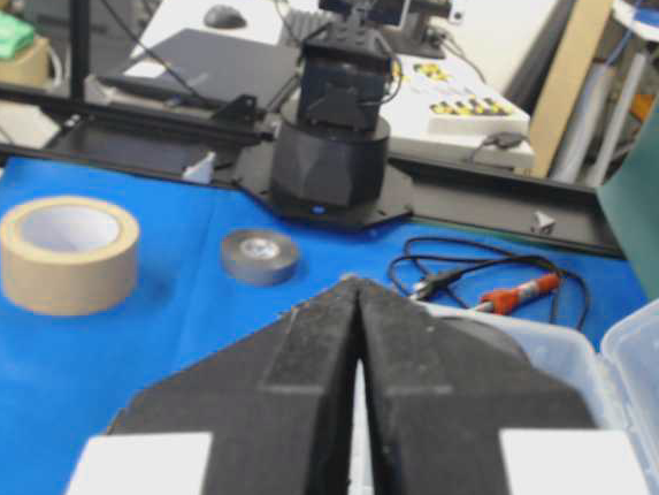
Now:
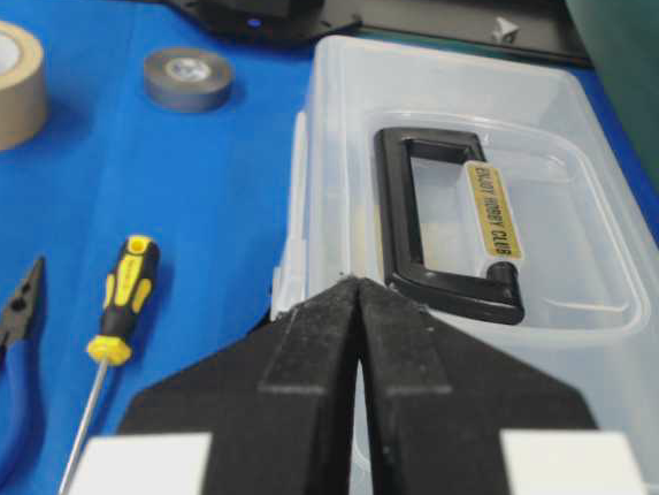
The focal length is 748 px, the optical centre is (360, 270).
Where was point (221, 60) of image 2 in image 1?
[288, 241]
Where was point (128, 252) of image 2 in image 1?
hidden
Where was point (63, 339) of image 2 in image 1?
hidden
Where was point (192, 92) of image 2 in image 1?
[262, 268]
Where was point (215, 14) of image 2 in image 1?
[285, 202]
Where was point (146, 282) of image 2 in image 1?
hidden
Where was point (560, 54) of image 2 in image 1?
[594, 246]
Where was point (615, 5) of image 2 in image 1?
[644, 204]
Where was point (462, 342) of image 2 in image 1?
on the gripper
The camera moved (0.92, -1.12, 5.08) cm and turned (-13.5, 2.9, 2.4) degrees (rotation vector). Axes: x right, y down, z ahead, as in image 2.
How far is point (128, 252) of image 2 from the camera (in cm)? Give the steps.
In image 1: hidden, so can't triangulate
Estimated depth ~ 43.1 cm
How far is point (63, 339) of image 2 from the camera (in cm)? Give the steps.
In image 1: hidden, so can't triangulate
Estimated depth ~ 41.3 cm
